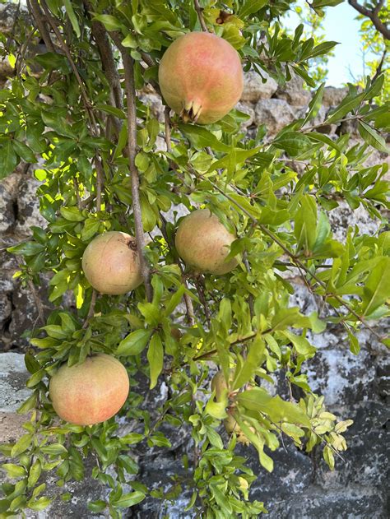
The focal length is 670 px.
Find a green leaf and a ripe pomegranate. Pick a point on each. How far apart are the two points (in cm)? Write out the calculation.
Green leaf: at (155, 359), depth ≈ 71.7 cm
Ripe pomegranate: at (201, 77), depth ≈ 66.7 cm
Difference in the image plane ≈ 29.1 cm
Depth difference = 71.7 - 66.7 = 5.0 cm
Straight-line distance = sqrt(difference in the image plane^2 + depth difference^2) = sqrt(29.1^2 + 5.0^2) = 29.5 cm
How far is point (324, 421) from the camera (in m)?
1.067
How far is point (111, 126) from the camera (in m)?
0.933
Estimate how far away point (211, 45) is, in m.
0.670
